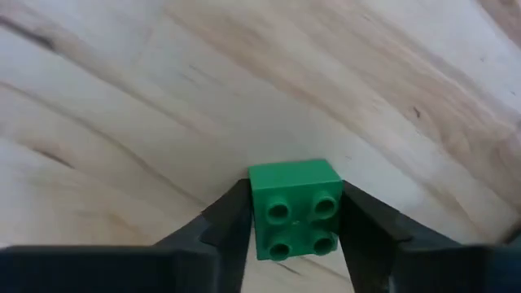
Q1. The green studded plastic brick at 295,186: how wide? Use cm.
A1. Roughly 2.9 cm.

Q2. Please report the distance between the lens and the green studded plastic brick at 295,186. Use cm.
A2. Close to 8.9 cm.

